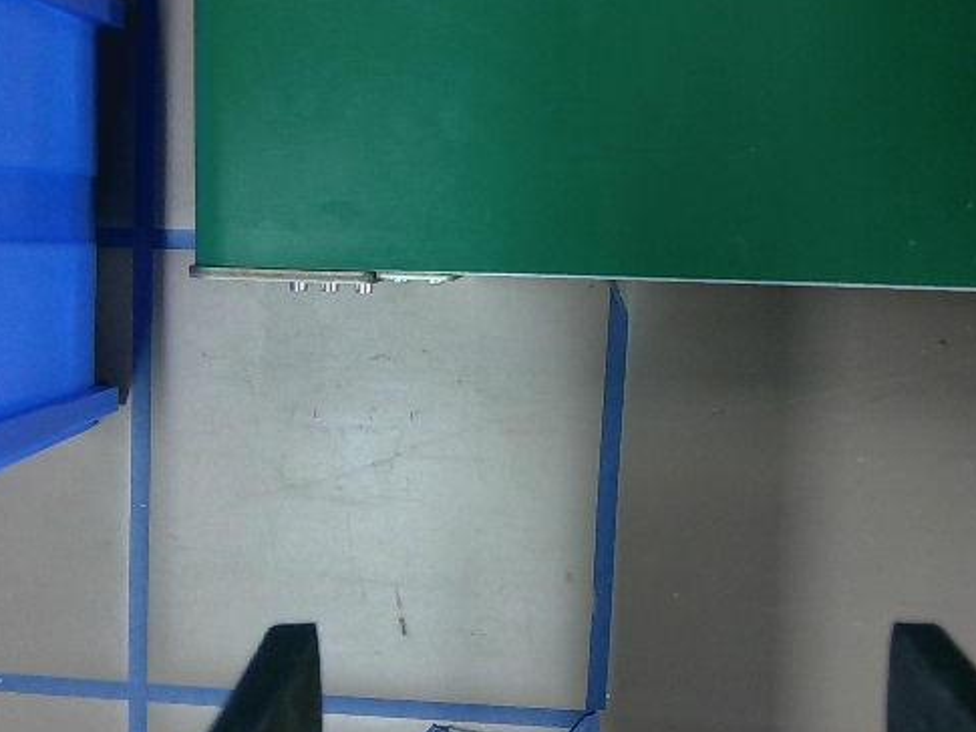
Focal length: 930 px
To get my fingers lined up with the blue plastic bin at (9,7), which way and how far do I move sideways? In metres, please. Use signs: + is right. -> -0.228
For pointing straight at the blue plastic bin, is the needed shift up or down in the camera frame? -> up
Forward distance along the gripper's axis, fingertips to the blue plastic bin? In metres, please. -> 0.230
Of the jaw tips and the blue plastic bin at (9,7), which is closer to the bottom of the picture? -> the jaw tips
